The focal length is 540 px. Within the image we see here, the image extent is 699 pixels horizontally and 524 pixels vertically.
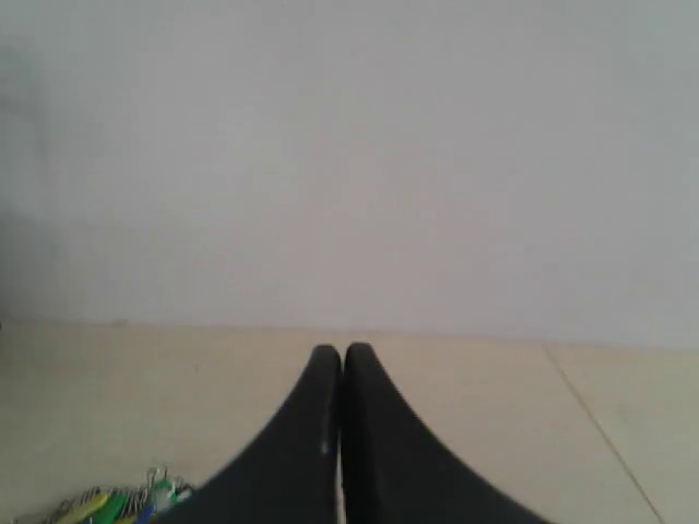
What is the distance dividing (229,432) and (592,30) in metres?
0.580

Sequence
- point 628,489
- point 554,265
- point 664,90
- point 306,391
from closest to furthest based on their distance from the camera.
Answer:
1. point 306,391
2. point 628,489
3. point 664,90
4. point 554,265

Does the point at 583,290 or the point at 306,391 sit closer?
the point at 306,391

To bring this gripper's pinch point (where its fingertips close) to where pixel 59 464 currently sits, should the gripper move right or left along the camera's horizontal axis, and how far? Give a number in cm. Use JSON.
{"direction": "left", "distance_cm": 27.3}

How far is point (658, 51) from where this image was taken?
0.601 meters

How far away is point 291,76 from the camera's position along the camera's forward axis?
59.7 cm

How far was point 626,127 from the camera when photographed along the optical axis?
2.092ft

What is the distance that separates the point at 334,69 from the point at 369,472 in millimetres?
568

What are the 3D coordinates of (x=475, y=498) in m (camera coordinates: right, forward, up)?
(0.015, 0.064, -0.031)

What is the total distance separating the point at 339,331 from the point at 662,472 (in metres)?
0.404

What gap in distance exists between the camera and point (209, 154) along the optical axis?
632mm

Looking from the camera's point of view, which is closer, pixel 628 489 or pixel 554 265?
pixel 628 489

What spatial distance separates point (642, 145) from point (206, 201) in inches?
20.78

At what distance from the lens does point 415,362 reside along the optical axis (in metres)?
0.708

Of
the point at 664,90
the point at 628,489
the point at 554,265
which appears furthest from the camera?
the point at 554,265

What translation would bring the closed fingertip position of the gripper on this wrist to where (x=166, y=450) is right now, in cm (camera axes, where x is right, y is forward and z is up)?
(-18.0, 42.1, -17.8)

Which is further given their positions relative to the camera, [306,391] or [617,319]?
[617,319]

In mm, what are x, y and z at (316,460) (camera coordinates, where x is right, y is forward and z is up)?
(-4, 73, -30)

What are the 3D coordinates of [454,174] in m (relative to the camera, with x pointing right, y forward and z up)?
(0.130, 0.654, 0.080)

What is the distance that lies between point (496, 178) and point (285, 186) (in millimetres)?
257

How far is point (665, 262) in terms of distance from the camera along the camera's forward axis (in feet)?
2.370

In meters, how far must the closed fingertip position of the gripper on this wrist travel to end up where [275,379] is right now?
0.559

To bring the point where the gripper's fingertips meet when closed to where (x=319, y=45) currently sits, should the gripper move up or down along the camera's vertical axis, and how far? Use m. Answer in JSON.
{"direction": "up", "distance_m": 0.243}

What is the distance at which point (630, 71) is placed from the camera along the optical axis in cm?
60.9

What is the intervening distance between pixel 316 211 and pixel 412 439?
59.4 cm

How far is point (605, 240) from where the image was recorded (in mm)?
703

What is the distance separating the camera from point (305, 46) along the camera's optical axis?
0.585 meters
